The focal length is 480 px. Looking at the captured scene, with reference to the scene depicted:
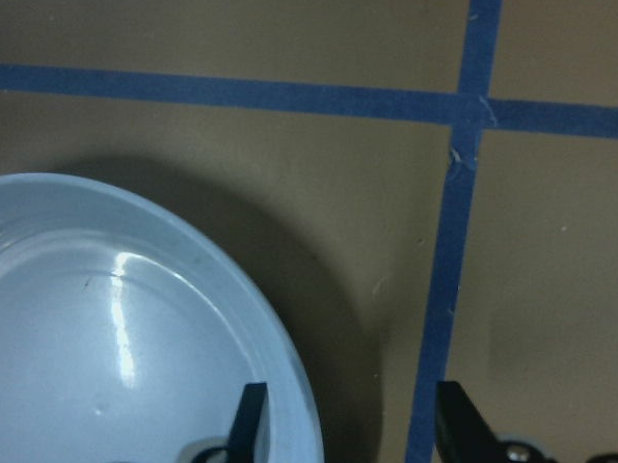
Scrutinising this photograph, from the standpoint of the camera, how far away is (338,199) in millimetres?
174

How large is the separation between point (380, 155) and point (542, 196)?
5.6 cm

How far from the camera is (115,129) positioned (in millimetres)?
187

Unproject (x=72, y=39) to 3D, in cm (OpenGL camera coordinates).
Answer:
(-9.0, 7.3, -18.5)

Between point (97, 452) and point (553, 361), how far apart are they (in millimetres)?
189

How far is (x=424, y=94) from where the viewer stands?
0.533 ft

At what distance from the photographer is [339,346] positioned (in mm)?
182

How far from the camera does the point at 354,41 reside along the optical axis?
164mm

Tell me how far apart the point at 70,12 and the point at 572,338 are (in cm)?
21.8

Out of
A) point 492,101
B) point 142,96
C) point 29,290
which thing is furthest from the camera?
point 29,290

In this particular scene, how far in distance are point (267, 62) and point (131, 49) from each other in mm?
53

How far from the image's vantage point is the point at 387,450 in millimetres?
185

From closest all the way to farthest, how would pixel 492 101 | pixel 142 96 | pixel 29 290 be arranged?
pixel 492 101, pixel 142 96, pixel 29 290

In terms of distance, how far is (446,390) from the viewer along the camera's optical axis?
0.146 meters

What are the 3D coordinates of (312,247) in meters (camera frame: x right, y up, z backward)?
(0.001, -0.006, -0.178)

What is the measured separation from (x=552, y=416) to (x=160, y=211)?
15.5 cm

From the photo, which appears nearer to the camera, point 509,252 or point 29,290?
point 509,252

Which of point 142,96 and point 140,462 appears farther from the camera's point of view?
point 140,462

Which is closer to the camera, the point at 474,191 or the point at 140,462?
the point at 474,191

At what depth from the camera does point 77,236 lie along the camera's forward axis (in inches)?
7.48

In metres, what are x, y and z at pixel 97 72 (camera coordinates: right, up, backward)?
(-0.080, 0.061, -0.185)

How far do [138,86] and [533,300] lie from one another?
16.2cm

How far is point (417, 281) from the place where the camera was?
17.3 cm
